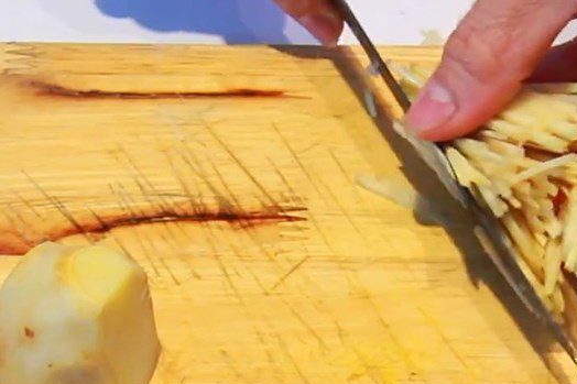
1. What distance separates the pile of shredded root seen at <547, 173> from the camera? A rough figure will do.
24 inches
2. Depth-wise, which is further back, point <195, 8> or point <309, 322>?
point <195, 8>
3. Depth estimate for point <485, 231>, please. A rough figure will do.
24 inches
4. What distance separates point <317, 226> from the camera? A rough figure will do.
25 inches
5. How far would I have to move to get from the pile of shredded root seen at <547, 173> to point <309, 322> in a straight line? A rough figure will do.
4 inches
